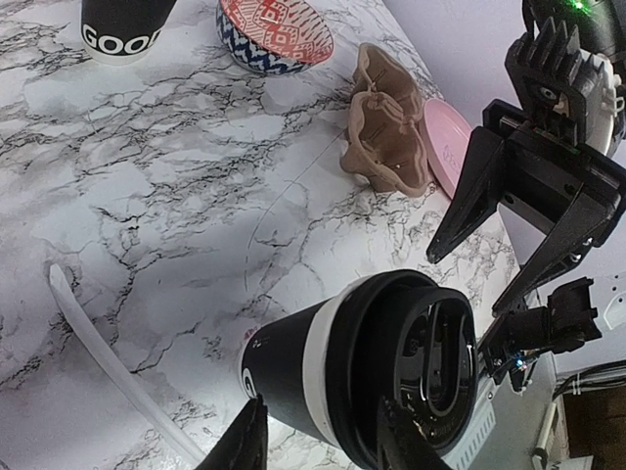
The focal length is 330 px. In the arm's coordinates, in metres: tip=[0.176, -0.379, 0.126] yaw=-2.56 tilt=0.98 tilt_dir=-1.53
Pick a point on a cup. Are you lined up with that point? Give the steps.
Cup: at (120, 29)
Where the gripper would land if it went straight down: (206, 385)
Gap right in the image ≈ -0.110 m
Gap up in the image ≈ 0.212 m
Image right, in the arm's axes = (cos(yaw), sin(yaw)) = (cos(-2.56), sin(-2.56)) = (-0.836, -0.549)
Image up, in the arm's axes = (-sin(yaw), cos(yaw)) = (0.549, -0.836)
Move = gap right × image right + gap up × image up = -0.110 × (-0.836, -0.549) + 0.212 × (0.549, -0.836) = (0.208, -0.117) m
Goal = tip + move = (0.176, -0.379) + (0.208, -0.117) = (0.384, -0.496) m
Length of the move = √(0.208² + (-0.117)²) = 0.239 m
Lined up (within 0.02 m)? 0.239 ≥ 0.02, so no
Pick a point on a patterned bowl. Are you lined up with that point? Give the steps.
Patterned bowl: at (275, 36)
Where the gripper would land if it went straight down: (206, 385)
Gap right in the image ≈ 0.022 m
Gap up in the image ≈ 0.319 m
Image right, in the arm's axes = (cos(yaw), sin(yaw)) = (cos(-2.56), sin(-2.56)) = (-0.836, -0.549)
Image up, in the arm's axes = (-sin(yaw), cos(yaw)) = (0.549, -0.836)
Move = gap right × image right + gap up × image up = 0.022 × (-0.836, -0.549) + 0.319 × (0.549, -0.836) = (0.157, -0.279) m
Goal = tip + move = (0.176, -0.379) + (0.157, -0.279) = (0.333, -0.658) m
Length of the move = √(0.157² + (-0.279)²) = 0.320 m
Lined up (within 0.02 m)? 0.320 ≥ 0.02, so no
